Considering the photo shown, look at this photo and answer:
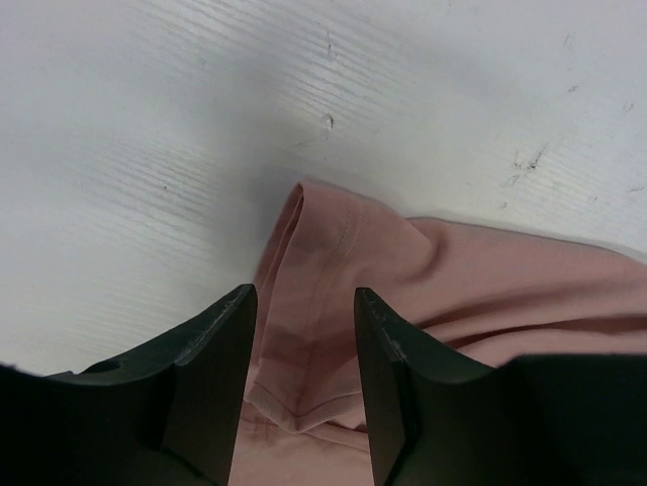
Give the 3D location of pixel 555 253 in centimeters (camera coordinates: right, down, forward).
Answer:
(11.7, 0.2, 19.5)

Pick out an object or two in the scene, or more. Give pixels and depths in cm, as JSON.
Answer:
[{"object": "hemmed sleeve", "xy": [334, 243], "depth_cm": 17.2}]

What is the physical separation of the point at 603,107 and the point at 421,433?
18.2cm

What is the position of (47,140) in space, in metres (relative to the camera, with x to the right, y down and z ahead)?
(-0.105, -0.042, 0.150)

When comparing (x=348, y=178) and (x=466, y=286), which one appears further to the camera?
(x=466, y=286)

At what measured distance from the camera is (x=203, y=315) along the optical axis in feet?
0.361

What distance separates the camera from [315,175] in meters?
0.169

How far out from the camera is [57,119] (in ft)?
0.483

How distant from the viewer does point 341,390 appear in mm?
190

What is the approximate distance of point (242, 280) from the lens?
0.185 m

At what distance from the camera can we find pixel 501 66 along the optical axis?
0.523 ft

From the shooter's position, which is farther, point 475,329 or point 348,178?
point 475,329

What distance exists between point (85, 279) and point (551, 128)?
21.8 cm

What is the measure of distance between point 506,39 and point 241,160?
11.7 cm

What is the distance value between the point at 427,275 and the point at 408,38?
0.102m

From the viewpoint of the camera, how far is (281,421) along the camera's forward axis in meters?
0.189

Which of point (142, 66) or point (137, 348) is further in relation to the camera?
point (142, 66)

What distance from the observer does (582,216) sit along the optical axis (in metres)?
0.194
